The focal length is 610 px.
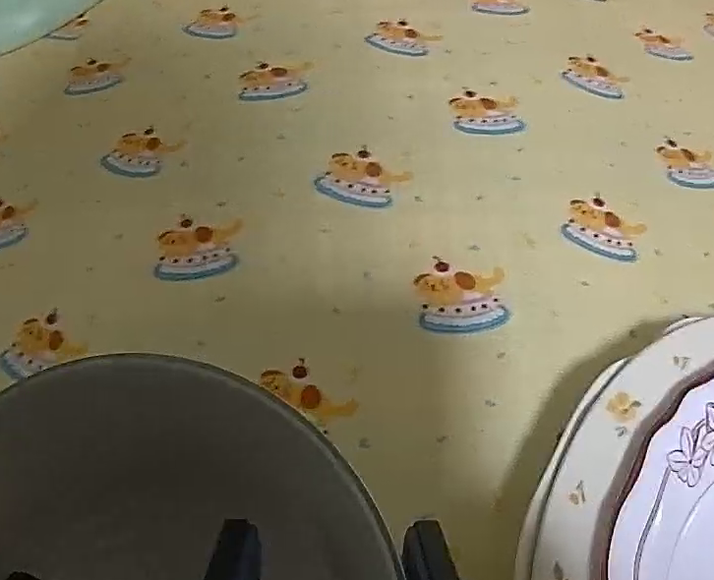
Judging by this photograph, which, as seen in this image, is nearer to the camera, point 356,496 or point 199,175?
point 356,496

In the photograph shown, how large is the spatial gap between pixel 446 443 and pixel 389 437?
21 mm

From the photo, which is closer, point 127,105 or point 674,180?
point 674,180

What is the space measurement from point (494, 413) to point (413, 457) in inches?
1.40

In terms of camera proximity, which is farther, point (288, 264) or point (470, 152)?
point (470, 152)

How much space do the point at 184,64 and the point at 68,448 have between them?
0.27m

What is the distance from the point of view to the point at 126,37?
1.158 ft

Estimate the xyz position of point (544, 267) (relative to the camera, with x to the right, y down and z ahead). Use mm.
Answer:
(81, -11, 255)

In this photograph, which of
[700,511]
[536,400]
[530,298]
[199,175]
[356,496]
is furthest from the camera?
[199,175]

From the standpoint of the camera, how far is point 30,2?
1.199 feet

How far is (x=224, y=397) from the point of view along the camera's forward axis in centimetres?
12.4

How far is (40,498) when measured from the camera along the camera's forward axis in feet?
0.43

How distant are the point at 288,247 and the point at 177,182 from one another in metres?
0.07

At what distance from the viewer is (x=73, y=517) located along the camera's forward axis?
134mm

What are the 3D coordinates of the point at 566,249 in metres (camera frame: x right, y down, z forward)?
(0.094, -0.020, 0.261)

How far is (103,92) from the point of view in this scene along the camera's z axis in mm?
325

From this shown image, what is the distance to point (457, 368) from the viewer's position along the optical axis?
231 mm

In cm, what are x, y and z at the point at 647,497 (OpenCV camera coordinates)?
(8.7, 5.8, 15.6)

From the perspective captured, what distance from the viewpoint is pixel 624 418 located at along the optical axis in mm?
176

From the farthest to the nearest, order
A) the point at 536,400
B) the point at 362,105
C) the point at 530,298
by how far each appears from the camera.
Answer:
the point at 362,105
the point at 530,298
the point at 536,400

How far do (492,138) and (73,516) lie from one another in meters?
0.25

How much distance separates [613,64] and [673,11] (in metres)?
0.12

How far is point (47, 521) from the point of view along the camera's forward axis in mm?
132
